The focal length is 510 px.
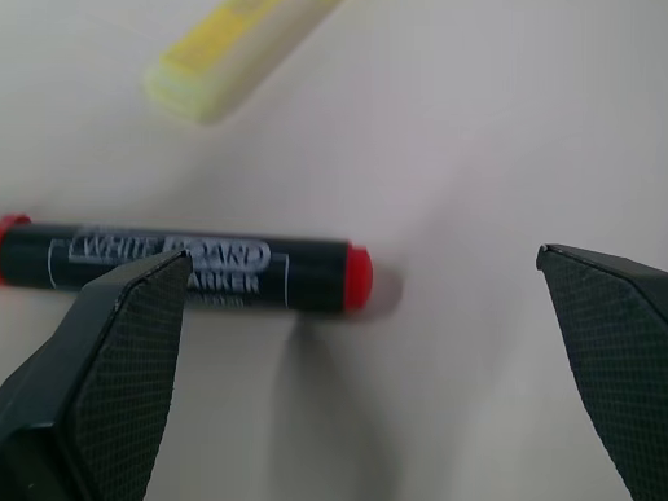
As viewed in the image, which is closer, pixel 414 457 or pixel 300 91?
pixel 414 457

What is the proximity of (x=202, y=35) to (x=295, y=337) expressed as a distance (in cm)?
10.6

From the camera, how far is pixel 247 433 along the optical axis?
0.384 ft

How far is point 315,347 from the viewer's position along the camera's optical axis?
12.8 cm

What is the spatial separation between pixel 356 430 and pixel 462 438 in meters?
0.024

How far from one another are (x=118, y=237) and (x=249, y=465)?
0.064 meters

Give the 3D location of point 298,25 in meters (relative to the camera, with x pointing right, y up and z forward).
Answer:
(-0.013, 0.083, 0.186)

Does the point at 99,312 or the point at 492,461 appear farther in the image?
the point at 492,461

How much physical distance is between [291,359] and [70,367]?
0.071 meters

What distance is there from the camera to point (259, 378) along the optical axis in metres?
0.124

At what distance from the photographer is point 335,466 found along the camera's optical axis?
11.4 centimetres

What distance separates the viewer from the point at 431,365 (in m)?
0.124

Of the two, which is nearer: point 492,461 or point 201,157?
point 492,461

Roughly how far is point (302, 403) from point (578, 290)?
0.215 ft

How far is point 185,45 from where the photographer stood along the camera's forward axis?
16.4cm

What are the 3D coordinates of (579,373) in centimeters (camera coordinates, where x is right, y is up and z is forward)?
(4.2, -2.1, 8.9)

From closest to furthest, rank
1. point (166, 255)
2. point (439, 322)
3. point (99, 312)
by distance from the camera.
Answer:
point (99, 312)
point (166, 255)
point (439, 322)

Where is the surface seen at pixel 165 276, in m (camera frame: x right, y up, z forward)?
(-0.029, -0.004, 0.086)

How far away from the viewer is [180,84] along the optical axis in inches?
6.32

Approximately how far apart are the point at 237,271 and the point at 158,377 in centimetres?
4.4

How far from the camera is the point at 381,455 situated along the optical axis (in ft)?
0.377

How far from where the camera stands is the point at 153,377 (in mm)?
78

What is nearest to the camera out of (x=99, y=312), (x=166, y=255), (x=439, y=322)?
(x=99, y=312)
